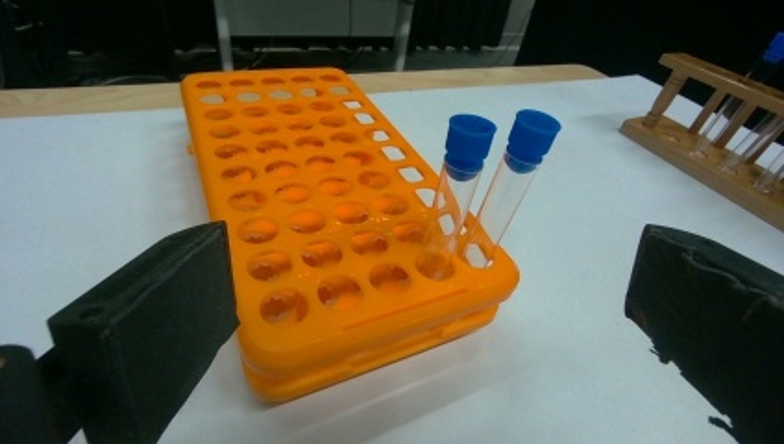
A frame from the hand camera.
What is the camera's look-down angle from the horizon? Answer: 41 deg.
